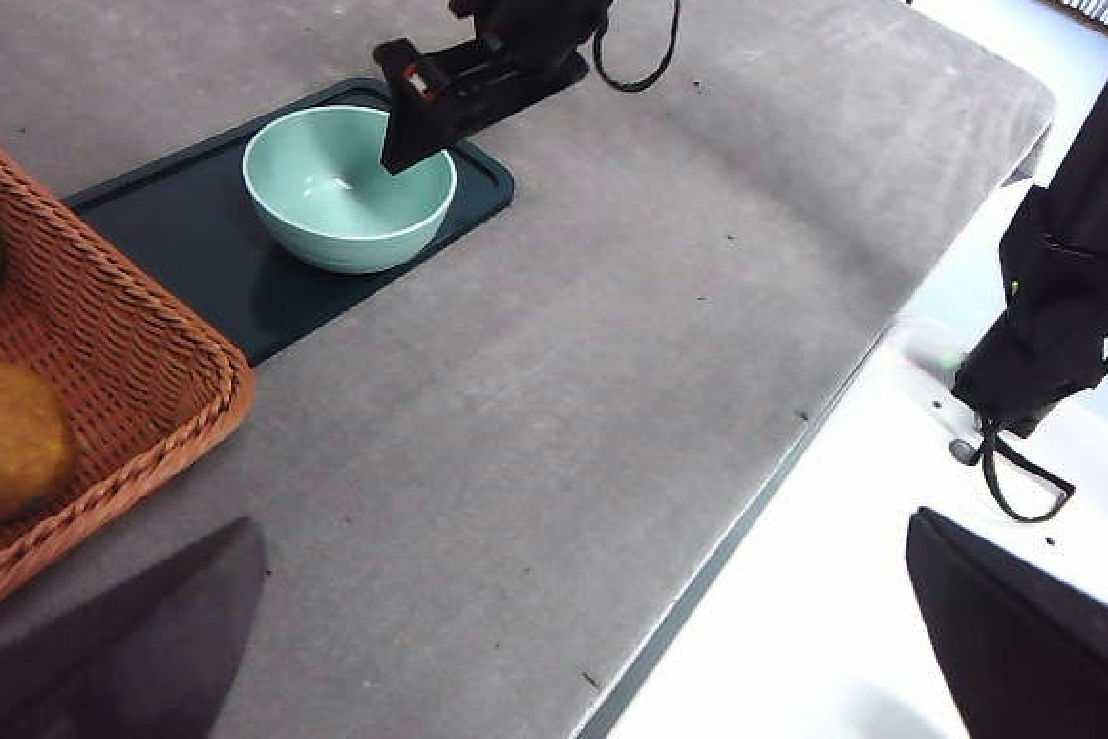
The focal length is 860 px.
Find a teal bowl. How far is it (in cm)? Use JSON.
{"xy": [327, 201], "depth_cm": 56.0}
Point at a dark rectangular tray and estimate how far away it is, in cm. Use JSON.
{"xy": [178, 212], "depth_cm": 53.2}
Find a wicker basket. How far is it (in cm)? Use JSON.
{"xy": [157, 388], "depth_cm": 42.2}
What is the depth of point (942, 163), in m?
0.78
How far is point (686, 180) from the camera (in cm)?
67.5
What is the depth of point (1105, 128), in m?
0.44
